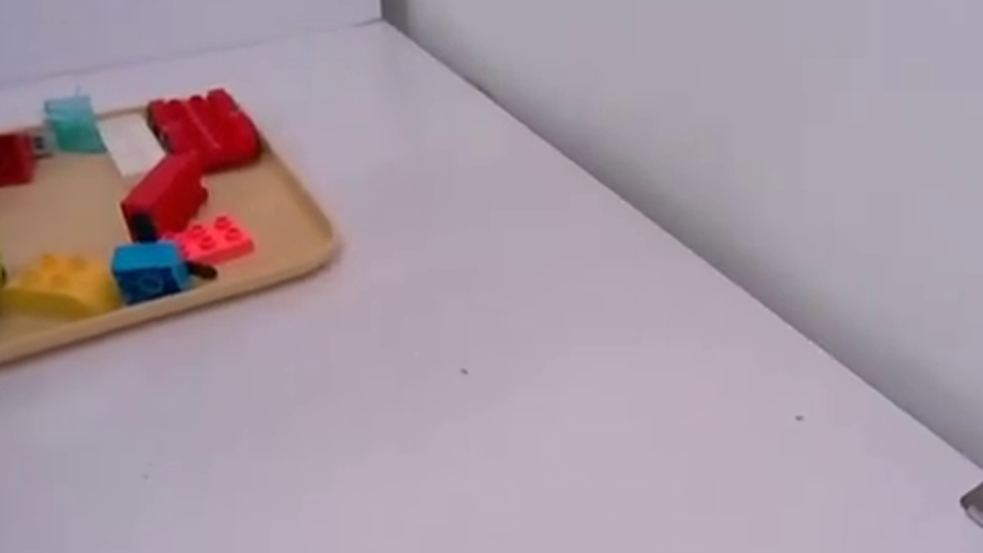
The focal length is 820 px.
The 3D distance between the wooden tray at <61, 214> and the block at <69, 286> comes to 11.9 cm.
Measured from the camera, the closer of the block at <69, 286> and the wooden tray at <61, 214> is the block.
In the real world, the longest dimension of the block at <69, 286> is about 5.6 cm.
